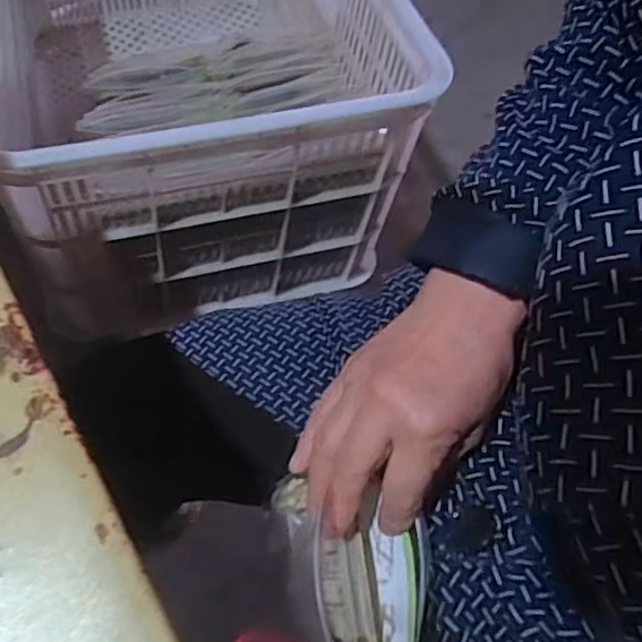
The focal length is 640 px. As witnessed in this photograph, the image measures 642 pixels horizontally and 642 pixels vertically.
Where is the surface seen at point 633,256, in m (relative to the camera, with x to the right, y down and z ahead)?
(0.103, -0.024, 0.236)

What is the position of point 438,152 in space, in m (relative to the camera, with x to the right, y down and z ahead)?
(0.237, -0.355, 1.353)

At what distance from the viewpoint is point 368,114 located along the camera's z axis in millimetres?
535

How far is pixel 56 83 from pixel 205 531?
0.68 metres

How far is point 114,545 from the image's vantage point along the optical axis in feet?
0.86

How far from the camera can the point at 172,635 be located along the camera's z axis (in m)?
0.25

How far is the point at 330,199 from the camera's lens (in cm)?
63.5

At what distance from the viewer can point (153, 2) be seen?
0.98 m

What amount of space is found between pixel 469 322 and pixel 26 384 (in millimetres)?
227

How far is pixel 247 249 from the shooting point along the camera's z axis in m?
0.68

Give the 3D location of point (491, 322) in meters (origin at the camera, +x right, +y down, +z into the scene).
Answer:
(0.087, -0.002, 0.361)

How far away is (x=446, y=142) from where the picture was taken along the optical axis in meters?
1.35

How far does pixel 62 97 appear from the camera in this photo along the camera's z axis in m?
0.86

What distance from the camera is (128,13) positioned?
0.98 metres

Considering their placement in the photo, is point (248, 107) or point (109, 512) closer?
point (109, 512)

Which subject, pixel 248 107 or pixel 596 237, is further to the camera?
pixel 248 107

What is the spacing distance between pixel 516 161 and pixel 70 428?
10.70 inches

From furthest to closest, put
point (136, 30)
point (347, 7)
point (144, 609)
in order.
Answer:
point (136, 30) → point (347, 7) → point (144, 609)

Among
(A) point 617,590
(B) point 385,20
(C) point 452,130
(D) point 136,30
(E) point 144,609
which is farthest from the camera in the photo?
(C) point 452,130

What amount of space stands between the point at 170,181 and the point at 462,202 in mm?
265

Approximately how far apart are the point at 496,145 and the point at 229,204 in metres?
0.29

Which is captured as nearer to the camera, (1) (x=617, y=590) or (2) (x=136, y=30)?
(1) (x=617, y=590)

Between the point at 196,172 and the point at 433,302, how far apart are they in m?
0.26
